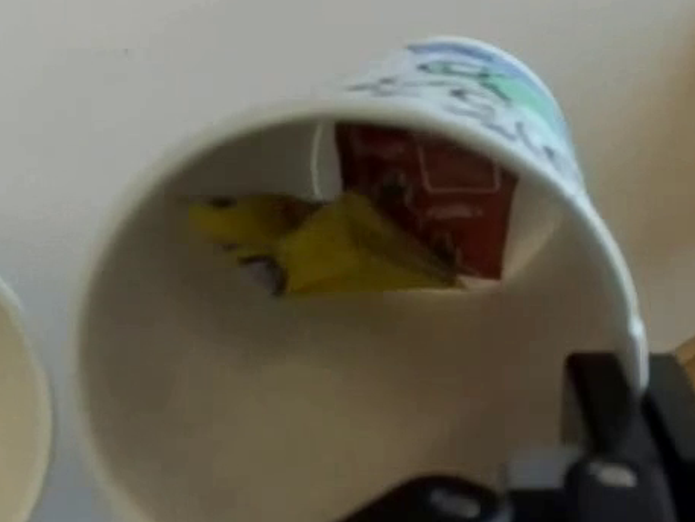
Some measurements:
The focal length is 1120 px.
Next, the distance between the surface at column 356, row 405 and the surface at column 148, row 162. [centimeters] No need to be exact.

About 16 cm

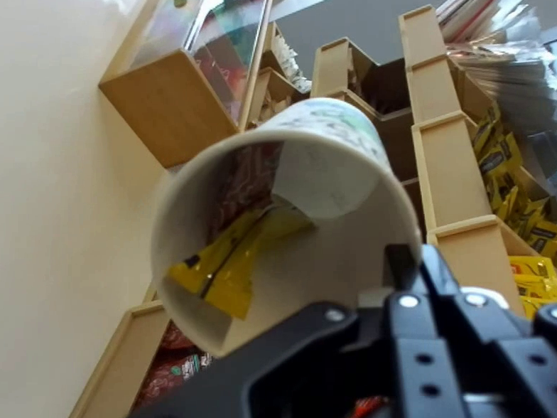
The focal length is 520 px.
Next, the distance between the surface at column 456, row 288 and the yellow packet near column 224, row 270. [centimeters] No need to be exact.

About 8 cm

